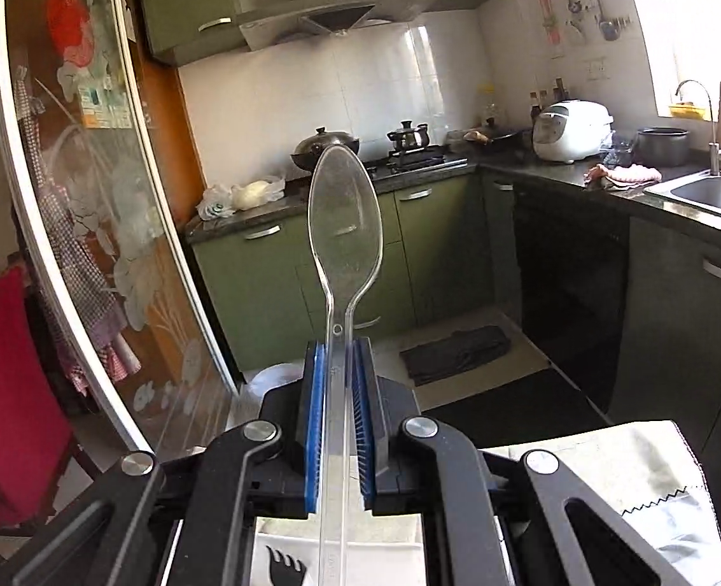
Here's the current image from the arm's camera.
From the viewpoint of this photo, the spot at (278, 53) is 1.77 meters away.
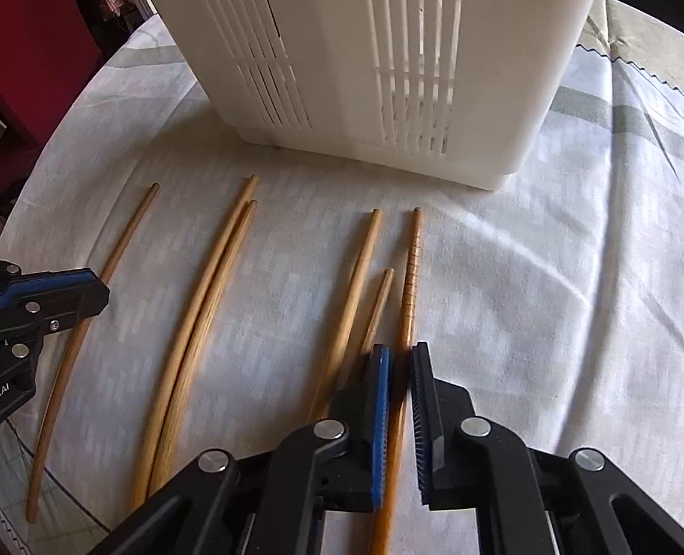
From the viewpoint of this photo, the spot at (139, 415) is 0.14 meters away.
